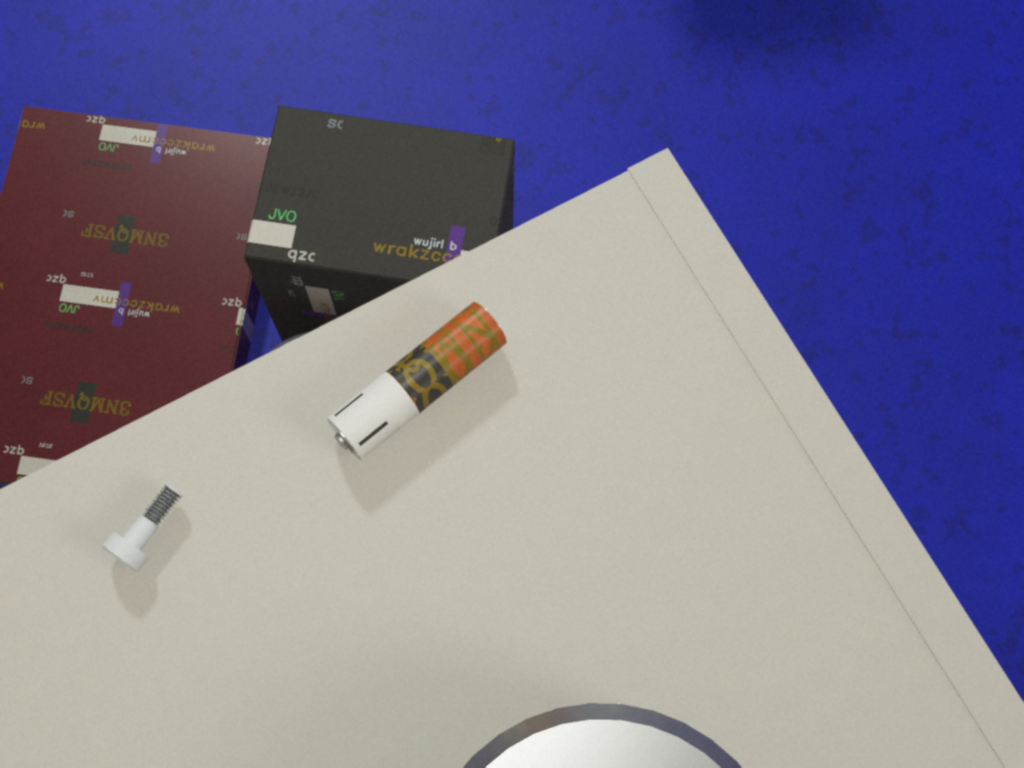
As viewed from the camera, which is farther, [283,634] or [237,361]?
[237,361]

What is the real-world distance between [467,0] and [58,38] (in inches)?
8.67

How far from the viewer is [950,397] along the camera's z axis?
28.08 inches

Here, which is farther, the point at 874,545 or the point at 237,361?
the point at 237,361

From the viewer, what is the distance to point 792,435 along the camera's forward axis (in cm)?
38.1

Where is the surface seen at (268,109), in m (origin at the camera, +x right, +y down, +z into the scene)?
(-0.129, -0.145, 0.757)

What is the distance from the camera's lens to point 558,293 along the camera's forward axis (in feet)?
1.287

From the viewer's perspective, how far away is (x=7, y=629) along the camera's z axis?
364 mm

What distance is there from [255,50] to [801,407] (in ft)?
1.567

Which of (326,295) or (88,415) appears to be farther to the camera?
(88,415)

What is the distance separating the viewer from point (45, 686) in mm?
360

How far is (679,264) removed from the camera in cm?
39.5

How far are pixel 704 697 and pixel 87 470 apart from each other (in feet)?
0.558

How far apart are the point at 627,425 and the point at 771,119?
1.375 ft

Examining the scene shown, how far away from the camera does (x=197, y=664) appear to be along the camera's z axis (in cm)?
36.2

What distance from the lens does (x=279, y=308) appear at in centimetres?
59.2

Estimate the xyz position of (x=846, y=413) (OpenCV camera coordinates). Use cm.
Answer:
(16.6, 1.5, 71.0)
